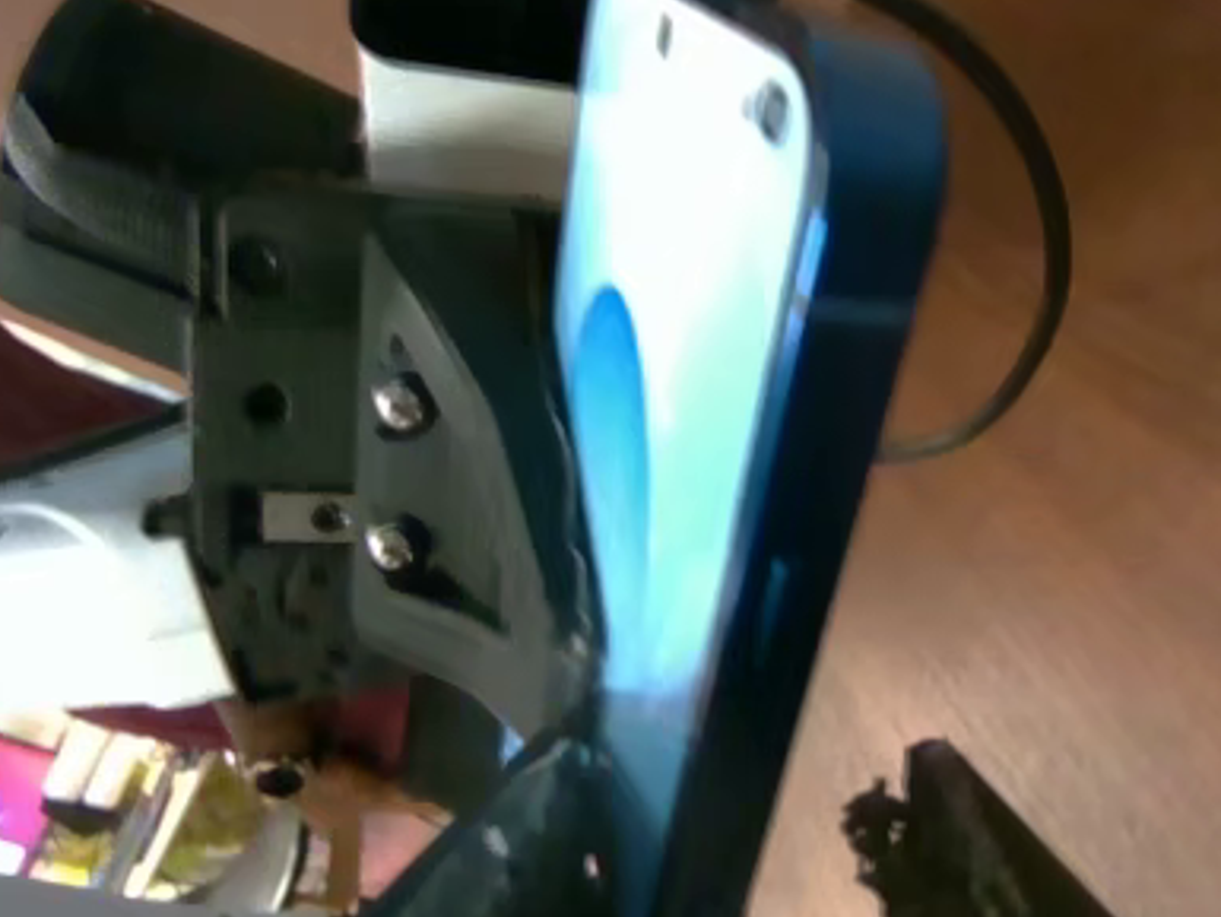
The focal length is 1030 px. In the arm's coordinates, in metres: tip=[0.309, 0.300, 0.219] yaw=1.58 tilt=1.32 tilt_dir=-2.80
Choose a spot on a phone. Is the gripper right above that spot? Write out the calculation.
Phone: at (759, 138)
Spot straight below the gripper: (753, 784)
Gap right in the image ~ 0.045 m
Gap up in the image ~ 0.020 m
Image right, in the arm's axes = (cos(yaw), sin(yaw)) = (cos(1.58), sin(1.58)) = (-0.009, 1.000)
Image up, in the arm's axes = (-sin(yaw), cos(yaw)) = (-1.000, -0.009)
Move = gap right * image right + gap up * image up = 0.045 * (-0.009, 1.000) + 0.020 * (-1.000, -0.009) = (-0.020, 0.045) m
Goal = tip + move = (0.309, 0.300) + (-0.020, 0.045) = (0.289, 0.345) m
Length of the move = sqrt((-0.020)**2 + 0.045**2) = 0.049 m
Lined up (within 0.02 m)? 0.049 >= 0.02, so no
